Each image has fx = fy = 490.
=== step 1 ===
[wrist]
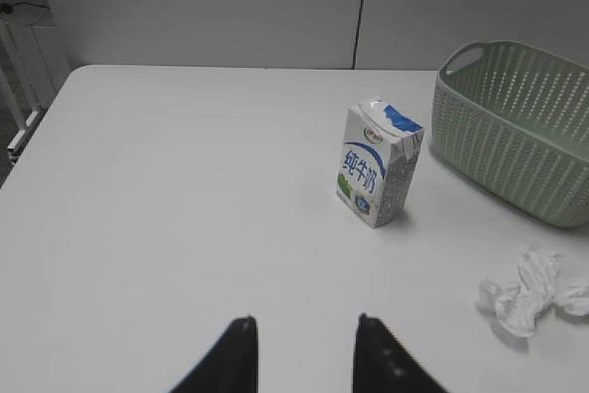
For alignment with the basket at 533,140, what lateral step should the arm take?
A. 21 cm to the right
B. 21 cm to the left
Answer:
A.
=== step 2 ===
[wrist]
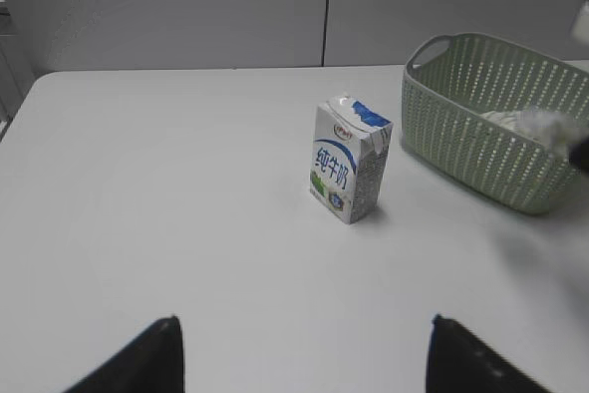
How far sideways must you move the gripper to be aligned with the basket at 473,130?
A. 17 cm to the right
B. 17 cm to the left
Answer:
A.
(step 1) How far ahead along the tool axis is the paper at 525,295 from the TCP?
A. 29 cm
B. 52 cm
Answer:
A.
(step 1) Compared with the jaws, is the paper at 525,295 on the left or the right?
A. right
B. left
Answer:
A.
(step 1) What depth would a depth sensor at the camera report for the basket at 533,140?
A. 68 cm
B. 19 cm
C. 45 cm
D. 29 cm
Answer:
C.
